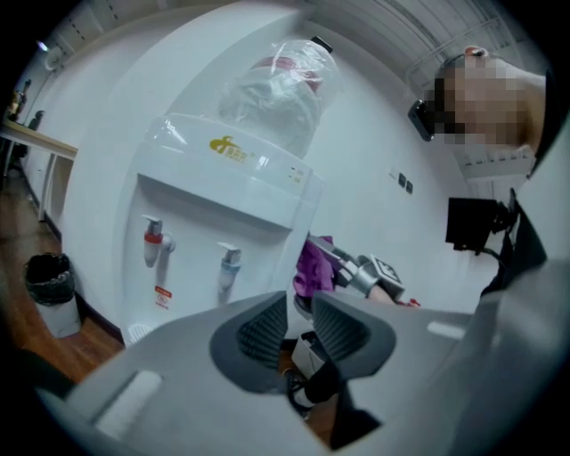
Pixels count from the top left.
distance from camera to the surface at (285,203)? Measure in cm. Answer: Maybe 18.5 centimeters.
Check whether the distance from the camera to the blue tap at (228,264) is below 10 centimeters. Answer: No
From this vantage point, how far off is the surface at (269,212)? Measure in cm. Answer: I'd estimate 17.9 centimeters.
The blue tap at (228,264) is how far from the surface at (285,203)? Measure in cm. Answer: Roughly 10.9 centimeters in a straight line.
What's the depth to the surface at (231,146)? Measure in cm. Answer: The depth is 15.5 centimeters.
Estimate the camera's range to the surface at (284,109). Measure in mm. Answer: Depth: 217 millimeters.
